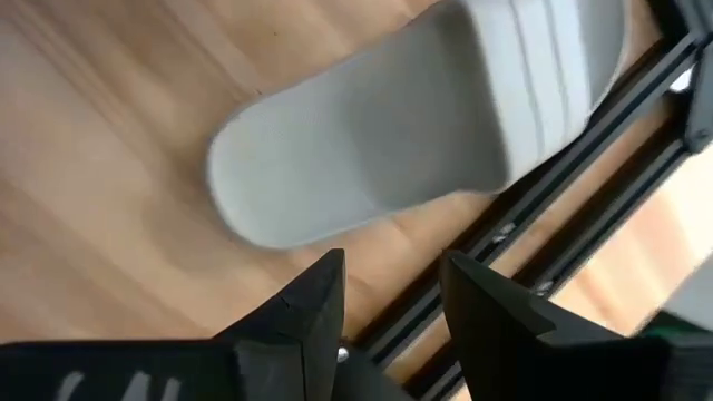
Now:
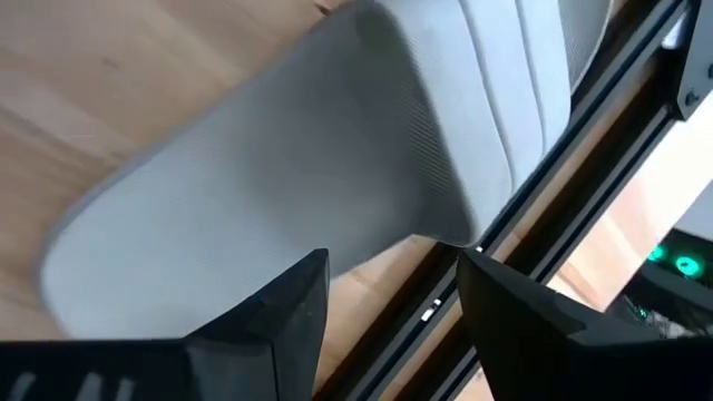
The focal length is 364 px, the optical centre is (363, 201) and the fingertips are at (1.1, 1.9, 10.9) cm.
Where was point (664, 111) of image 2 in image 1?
[677, 145]
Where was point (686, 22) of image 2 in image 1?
[692, 75]
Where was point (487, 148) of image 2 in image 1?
[522, 113]
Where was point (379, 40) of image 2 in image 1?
[453, 26]
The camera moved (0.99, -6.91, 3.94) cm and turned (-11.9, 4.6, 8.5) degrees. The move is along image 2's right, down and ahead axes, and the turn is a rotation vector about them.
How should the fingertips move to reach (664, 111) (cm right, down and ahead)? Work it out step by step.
Same point in image 1: (677, 145)
Lens distortion: small
Without the rotation = (677, 145) rotated by (11.9, -4.6, -8.5) degrees = (631, 25)
Shift in y = 25 - 111 = -86 px
Pixels from centre = 25 - 201 = -176 px
Depth = (focal length * move down - pixels from centre * move ahead) / shift = (364 * (-6.91) - (-176) * 3.94) / (-86) = (-2515.24 - (-693.44)) / (-86) = -1821.8 / (-86) = 21.2 cm
Right of the camera: about 17.8 cm
Down from the camera: about -5.3 cm
From the fingertips = (right, down, depth) - fingertips = (17.8, -5.3, 21.2) - (1.1, 1.9, 10.9) = (16.7, -7.2, 10.3) cm
Between the fingers? no
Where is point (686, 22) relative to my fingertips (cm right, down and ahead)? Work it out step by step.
Same point in image 1: (692, 75)
Lens distortion: small
Without the rotation = (692, 75) rotated by (11.9, -4.6, -8.5) degrees = (647, -55)
Shift in y = -55 - 22 = -77 px
Pixels from centre = -55 - 201 = -256 px
Depth = (focal length * move down - pixels from centre * move ahead) / shift = (364 * (-6.91) - (-256) * 3.94) / (-77) = (-2515.24 - (-1008.64)) / (-77) = -1506.6 / (-77) = 19.6 cm
Right of the camera: about 17.6 cm
Down from the camera: about -9.7 cm
From the fingertips = (right, down, depth) - fingertips = (17.6, -9.7, 19.6) - (1.1, 1.9, 10.9) = (16.5, -11.6, 8.7) cm
Between the fingers? no
